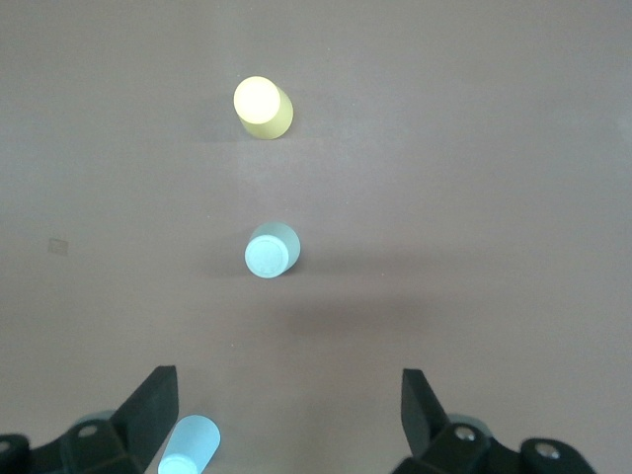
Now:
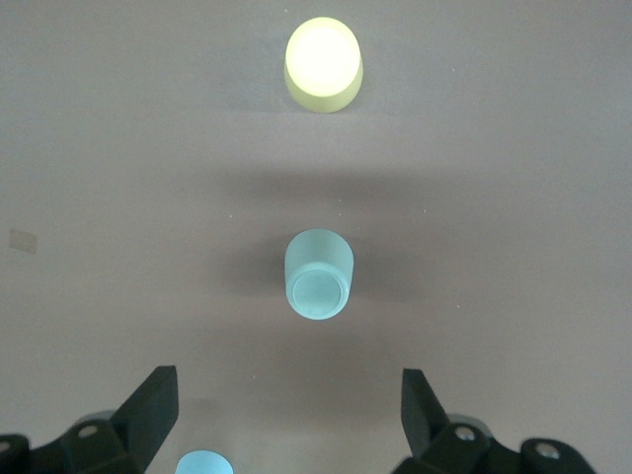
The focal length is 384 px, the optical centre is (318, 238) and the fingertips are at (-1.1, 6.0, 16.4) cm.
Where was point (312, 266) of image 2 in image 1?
[261, 237]
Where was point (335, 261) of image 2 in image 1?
[279, 236]
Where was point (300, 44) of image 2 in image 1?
[242, 93]
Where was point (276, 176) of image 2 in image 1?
[239, 185]
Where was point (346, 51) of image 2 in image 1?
[270, 95]
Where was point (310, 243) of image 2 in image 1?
[264, 228]
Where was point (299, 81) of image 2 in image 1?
[243, 116]
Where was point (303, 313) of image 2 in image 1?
[258, 273]
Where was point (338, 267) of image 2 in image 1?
[281, 239]
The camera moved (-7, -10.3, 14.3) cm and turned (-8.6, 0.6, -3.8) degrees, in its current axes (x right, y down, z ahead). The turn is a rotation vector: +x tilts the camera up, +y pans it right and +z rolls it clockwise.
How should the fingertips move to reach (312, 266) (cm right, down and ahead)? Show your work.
Match in image 1: (261, 237)
Lens distortion: small
With the camera's turn undone = (261, 237) rotated by (8.6, -0.6, 3.8) degrees = (258, 175)
Parallax in y = 175 - 266 = -91 px
Pixels from centre = 175 - 238 = -63 px
Depth = (focal length * move down - pixels from centre * move ahead) / parallax = (384 * (-10.3) - (-63) * 14.3) / (-91) = (-3955.2 - (-900.9)) / (-91) = -3054.3 / (-91) = 33.6 cm
Right of the camera = (x - centre x) * depth / focal length = (312 - 318) * 33.6 / 384 = -0.5 cm
Down from the camera = (y - centre y) * depth / focal length = (266 - 238) * 33.6 / 384 = 2.5 cm
Offset = (right, down, depth) - fingertips = (-0.5, 2.5, 33.6) - (-1.1, 6.0, 16.4) = (0.6, -3.5, 17.2) cm
Would the fingertips close on that exact spot? no
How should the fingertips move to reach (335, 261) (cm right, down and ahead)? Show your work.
Match in image 1: (279, 236)
Lens distortion: small
With the camera's turn undone = (279, 236) rotated by (8.6, -0.6, 3.8) degrees = (277, 175)
Parallax in y = 175 - 261 = -86 px
Pixels from centre = 175 - 238 = -63 px
Depth = (focal length * move down - pixels from centre * move ahead) / parallax = (384 * (-10.3) - (-63) * 14.3) / (-86) = (-3955.2 - (-900.9)) / (-86) = -3054.3 / (-86) = 35.5 cm
Right of the camera = (x - centre x) * depth / focal length = (335 - 318) * 35.5 / 384 = 1.6 cm
Down from the camera = (y - centre y) * depth / focal length = (261 - 238) * 35.5 / 384 = 2.1 cm
Offset = (right, down, depth) - fingertips = (1.6, 2.1, 35.5) - (-1.1, 6.0, 16.4) = (2.7, -3.9, 19.1) cm
Would the fingertips close on that exact spot? no
